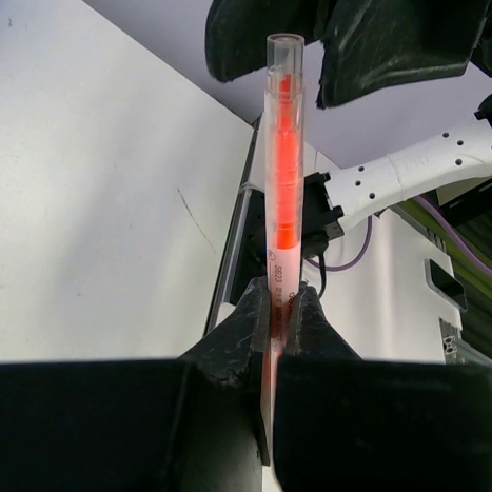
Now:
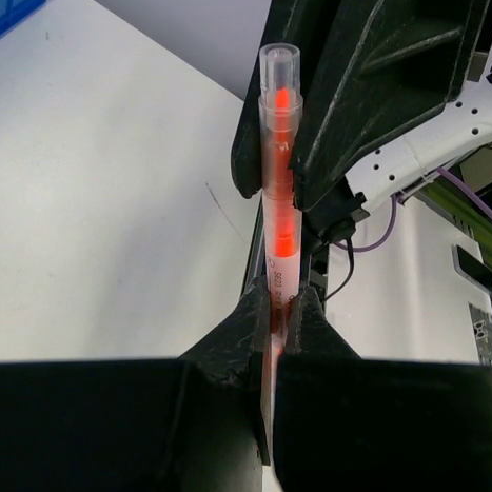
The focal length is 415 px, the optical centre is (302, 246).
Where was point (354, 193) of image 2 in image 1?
[331, 206]
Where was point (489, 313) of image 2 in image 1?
[458, 328]
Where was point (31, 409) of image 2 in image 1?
on the gripper
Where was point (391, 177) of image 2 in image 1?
[371, 195]
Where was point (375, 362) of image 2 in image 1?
on the gripper
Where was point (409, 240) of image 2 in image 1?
[383, 253]
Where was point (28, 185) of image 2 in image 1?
out of view
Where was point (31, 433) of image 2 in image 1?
on the gripper
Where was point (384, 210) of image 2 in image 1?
[359, 221]
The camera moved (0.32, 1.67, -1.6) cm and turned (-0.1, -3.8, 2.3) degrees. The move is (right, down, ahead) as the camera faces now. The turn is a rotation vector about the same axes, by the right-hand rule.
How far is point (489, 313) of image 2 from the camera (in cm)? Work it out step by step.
Match in image 1: (458, 328)
Lens distortion: small
Corrected for the turn = (458, 328) rotated by (0.1, 3.8, -2.3) degrees = (493, 322)
Shift in y = 322 - 313 = 9 px, too small to triangulate
Depth by eye ≈ 90.7 cm
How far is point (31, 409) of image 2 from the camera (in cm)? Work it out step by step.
Match in image 1: it moves with the camera, so can't triangulate
Depth by eye ≈ 3.2 cm
